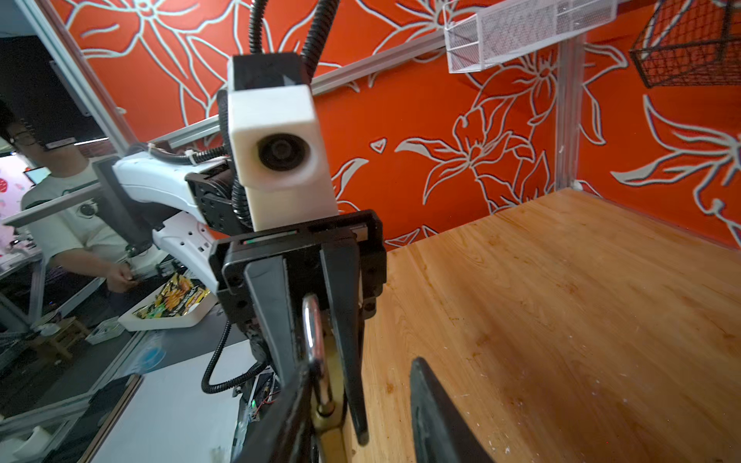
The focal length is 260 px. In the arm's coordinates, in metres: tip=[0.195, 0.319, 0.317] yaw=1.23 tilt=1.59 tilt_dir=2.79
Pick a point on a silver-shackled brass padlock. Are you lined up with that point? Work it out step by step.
Silver-shackled brass padlock: pixel (312, 333)
Going straight down, the gripper lands at: (367, 392)
Offset right in the image ≈ -0.016 m
Offset up in the image ≈ 0.011 m
Image right, in the arm's axes = (cos(yaw), sin(yaw)) = (cos(1.23), sin(1.23)) = (0.334, 0.942)
Image up, in the arm's axes = (-sin(yaw), cos(yaw)) = (-0.942, 0.334)
Move = offset right × image right + offset up × image up = -0.016 × (0.334, 0.942) + 0.011 × (-0.942, 0.334) = (-0.016, -0.011) m
Target = tip + move = (0.195, 0.319) + (-0.016, -0.011) = (0.179, 0.308) m
Length of the move = √((-0.016)² + (-0.011)²) = 0.019 m
Lined up (within 0.02 m)? 0.019 < 0.02, so yes
